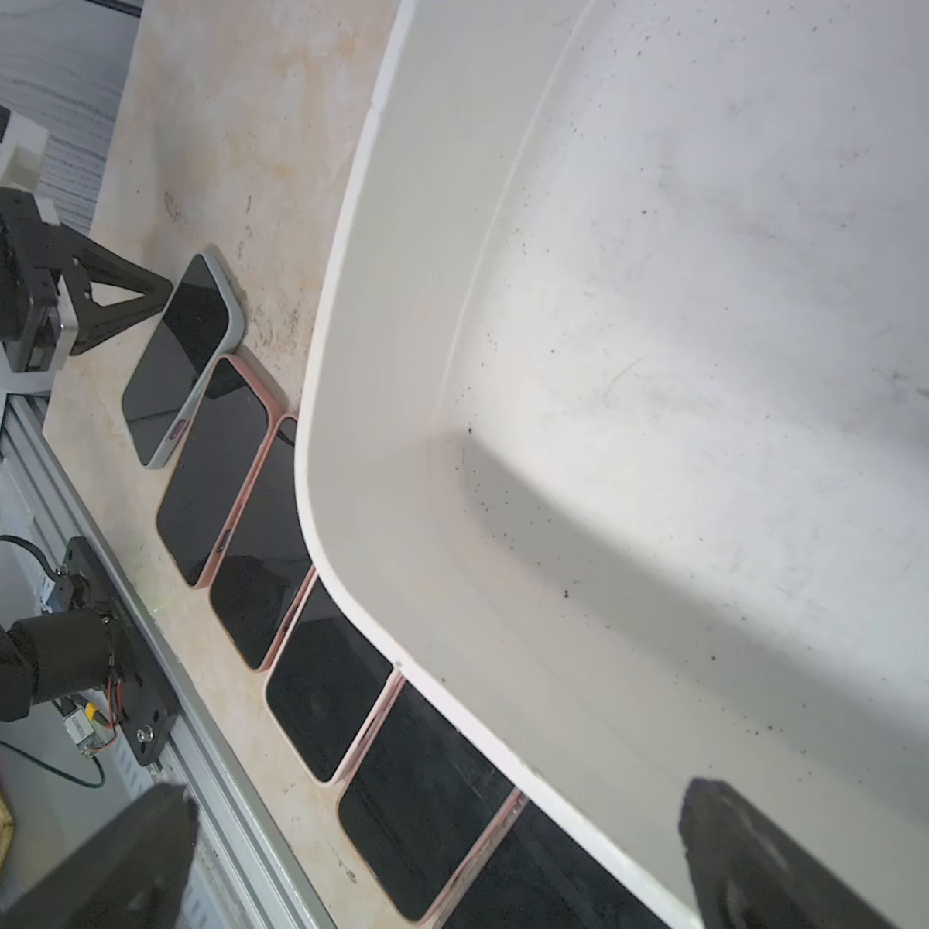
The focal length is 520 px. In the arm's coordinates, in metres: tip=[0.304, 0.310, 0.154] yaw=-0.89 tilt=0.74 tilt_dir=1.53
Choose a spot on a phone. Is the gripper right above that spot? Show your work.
Phone: pixel (202, 327)
Going straight down, the gripper lands at: (633, 624)
Offset right in the picture ≈ -0.294 m
Offset up in the picture ≈ 0.153 m
Picture right, in the arm's axes = (cos(yaw), sin(yaw)) = (cos(-0.89), sin(-0.89)) = (0.629, -0.777)
Picture up, in the arm's axes = (-sin(yaw), cos(yaw)) = (0.777, 0.629)
Move = offset right · picture right + offset up · picture up = -0.294 · (0.629, -0.777) + 0.153 · (0.777, 0.629) = (-0.066, 0.325) m
New position = tip + move = (0.304, 0.310) + (-0.066, 0.325) = (0.238, 0.635) m
Distance to move = √((-0.066)² + 0.325²) = 0.332 m
Lined up (within 0.02 m)? 0.332 ≥ 0.02, so no
